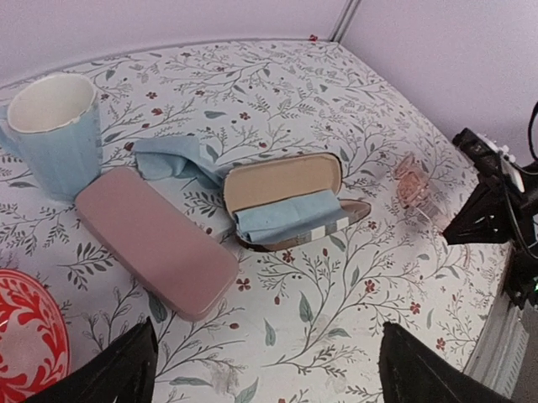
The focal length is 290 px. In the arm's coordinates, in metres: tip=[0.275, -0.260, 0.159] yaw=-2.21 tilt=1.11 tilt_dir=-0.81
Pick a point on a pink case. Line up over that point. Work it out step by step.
Pink case: at (178, 262)
Spot straight below the gripper: (208, 362)
Offset right in the picture: about -0.036 m
Offset up in the picture: about 0.077 m
Picture right, in the arm's axes = (cos(yaw), sin(yaw)) = (cos(-2.21), sin(-2.21)) = (-0.597, -0.803)
Picture up, in the arm's axes = (-sin(yaw), cos(yaw)) = (0.803, -0.597)
Move = offset right * picture right + offset up * picture up = -0.036 * (-0.597, -0.803) + 0.077 * (0.803, -0.597) = (0.083, -0.017) m
New position = tip + move = (0.275, -0.260) + (0.083, -0.017) = (0.358, -0.277) m
Distance to move = sqrt(0.083^2 + (-0.017)^2) = 0.085 m
Lined up already (within 0.02 m)? 0.085 >= 0.02, so no
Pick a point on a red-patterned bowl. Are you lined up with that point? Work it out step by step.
Red-patterned bowl: at (34, 343)
Spot straight below the gripper: (208, 362)
Offset right in the picture: about -0.149 m
Offset up in the picture: about -0.016 m, after correcting for the viewing angle (in raw pixels, the point is above the landing spot)
Picture right, in the arm's axes = (cos(yaw), sin(yaw)) = (cos(-2.21), sin(-2.21)) = (-0.597, -0.803)
Picture up, in the arm's axes = (-sin(yaw), cos(yaw)) = (0.803, -0.597)
Move = offset right * picture right + offset up * picture up = -0.149 * (-0.597, -0.803) + (-0.016) * (0.803, -0.597) = (0.076, 0.129) m
New position = tip + move = (0.275, -0.260) + (0.076, 0.129) = (0.351, -0.131) m
Distance to move = sqrt(0.076^2 + 0.129^2) = 0.150 m
Lined up (within 0.02 m)? 0.150 >= 0.02, so no
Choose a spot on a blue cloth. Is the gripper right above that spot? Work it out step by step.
Blue cloth: at (171, 155)
Spot straight below the gripper: (208, 362)
Offset right in the picture: about -0.065 m
Offset up in the picture: about 0.198 m
Picture right, in the arm's axes = (cos(yaw), sin(yaw)) = (cos(-2.21), sin(-2.21)) = (-0.597, -0.803)
Picture up, in the arm's axes = (-sin(yaw), cos(yaw)) = (0.803, -0.597)
Move = offset right * picture right + offset up * picture up = -0.065 * (-0.597, -0.803) + 0.198 * (0.803, -0.597) = (0.198, -0.066) m
New position = tip + move = (0.275, -0.260) + (0.198, -0.066) = (0.473, -0.326) m
Distance to move = sqrt(0.198^2 + (-0.066)^2) = 0.209 m
Lined up (within 0.02 m)? 0.209 >= 0.02, so no
